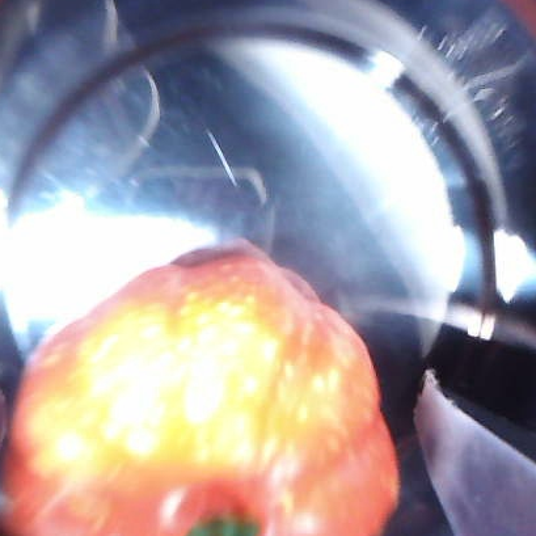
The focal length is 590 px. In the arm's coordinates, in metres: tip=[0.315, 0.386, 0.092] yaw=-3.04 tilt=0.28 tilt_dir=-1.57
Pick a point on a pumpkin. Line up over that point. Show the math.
Pumpkin: at (202, 414)
Spot straight below the gripper: (211, 394)
Error right in the image: about -0.003 m
Error up in the image: about 0.007 m (measured in the arm's xy plane; from this camera angle, the point appears below the landing spot)
Image right, in the arm's axes = (cos(yaw), sin(yaw)) = (cos(-3.04), sin(-3.04)) = (-0.995, -0.101)
Image up, in the arm's axes = (-sin(yaw), cos(yaw)) = (0.101, -0.995)
Move = error right * image right + error up * image up = -0.003 * (-0.995, -0.101) + 0.007 * (0.101, -0.995) = (0.004, -0.007) m
Target = tip + move = (0.315, 0.386) + (0.004, -0.007) = (0.319, 0.379) m
Length of the move = sqrt(0.004^2 + (-0.007)^2) = 0.008 m
Lined up before moving (within 0.02 m)? 0.008 < 0.02, so yes
